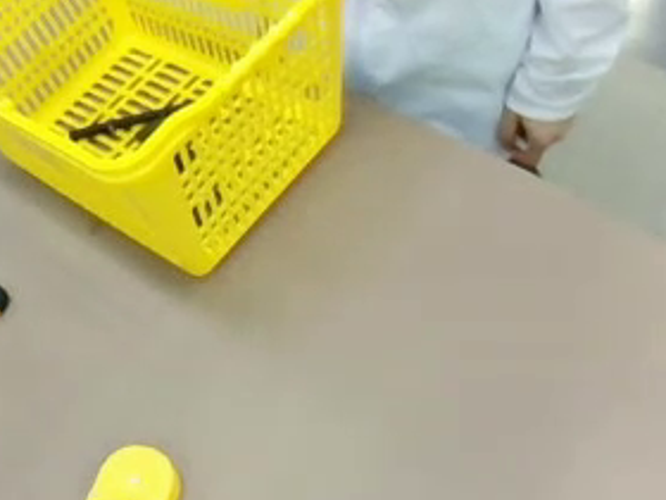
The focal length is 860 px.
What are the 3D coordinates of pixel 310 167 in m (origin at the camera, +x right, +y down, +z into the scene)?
(-0.018, -0.069, 0.730)

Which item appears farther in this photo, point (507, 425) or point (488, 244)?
point (488, 244)

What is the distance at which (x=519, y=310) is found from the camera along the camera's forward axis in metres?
0.63

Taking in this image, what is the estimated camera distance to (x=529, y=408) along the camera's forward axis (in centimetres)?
58.2

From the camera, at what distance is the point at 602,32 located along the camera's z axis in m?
0.73

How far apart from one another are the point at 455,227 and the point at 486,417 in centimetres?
16.0

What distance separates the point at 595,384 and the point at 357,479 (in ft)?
0.59

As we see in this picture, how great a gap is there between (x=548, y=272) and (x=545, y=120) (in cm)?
23.1

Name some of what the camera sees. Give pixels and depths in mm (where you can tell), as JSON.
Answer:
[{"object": "slim black pen", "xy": [127, 122]}, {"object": "basket", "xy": [124, 46], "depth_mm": 848}]

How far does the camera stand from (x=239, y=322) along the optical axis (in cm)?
65.6

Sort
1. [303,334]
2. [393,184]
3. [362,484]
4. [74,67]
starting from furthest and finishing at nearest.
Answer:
[74,67], [393,184], [303,334], [362,484]

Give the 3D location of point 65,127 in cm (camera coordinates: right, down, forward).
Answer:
(-25.6, -12.1, 80.4)

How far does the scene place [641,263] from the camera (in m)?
0.63

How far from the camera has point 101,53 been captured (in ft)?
2.76

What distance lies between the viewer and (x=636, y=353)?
593 mm

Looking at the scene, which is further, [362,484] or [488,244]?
[488,244]

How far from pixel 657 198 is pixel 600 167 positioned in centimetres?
14.2

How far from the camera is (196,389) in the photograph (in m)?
0.63
